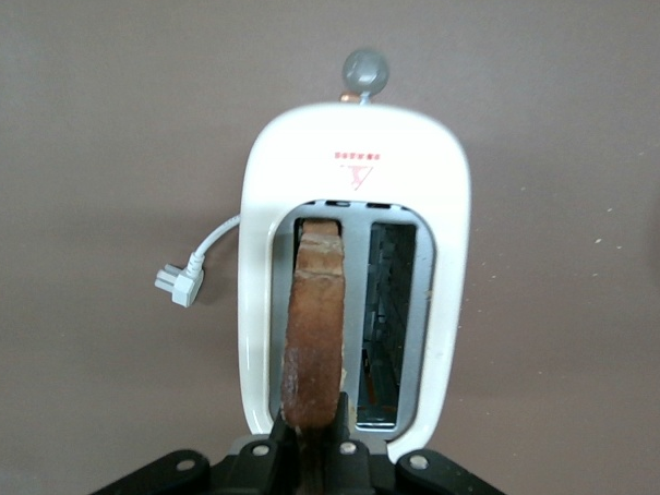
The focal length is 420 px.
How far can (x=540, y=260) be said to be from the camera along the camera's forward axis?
0.395 meters

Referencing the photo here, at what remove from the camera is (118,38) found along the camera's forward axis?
35.7 centimetres

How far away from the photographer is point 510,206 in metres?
0.385

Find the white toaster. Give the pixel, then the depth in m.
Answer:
(260, 230), 0.227 m

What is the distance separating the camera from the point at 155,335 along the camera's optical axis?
416 mm

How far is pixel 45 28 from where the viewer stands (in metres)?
0.356

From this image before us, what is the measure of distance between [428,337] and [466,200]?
3.14 inches

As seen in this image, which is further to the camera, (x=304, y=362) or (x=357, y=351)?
(x=357, y=351)

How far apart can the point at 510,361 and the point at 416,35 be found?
31.9cm

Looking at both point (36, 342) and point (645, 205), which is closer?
point (645, 205)

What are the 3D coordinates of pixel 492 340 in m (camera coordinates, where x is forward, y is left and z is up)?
(0.414, -0.162, -0.093)

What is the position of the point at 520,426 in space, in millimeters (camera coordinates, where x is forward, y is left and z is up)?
(435, -202, -190)

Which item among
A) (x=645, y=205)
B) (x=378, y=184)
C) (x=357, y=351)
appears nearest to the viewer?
(x=378, y=184)

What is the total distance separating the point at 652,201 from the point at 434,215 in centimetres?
29.3

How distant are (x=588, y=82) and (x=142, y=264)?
1.420 ft

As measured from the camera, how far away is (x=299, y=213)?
22.8 centimetres

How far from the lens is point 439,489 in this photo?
0.097m

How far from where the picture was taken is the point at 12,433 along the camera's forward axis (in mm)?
442
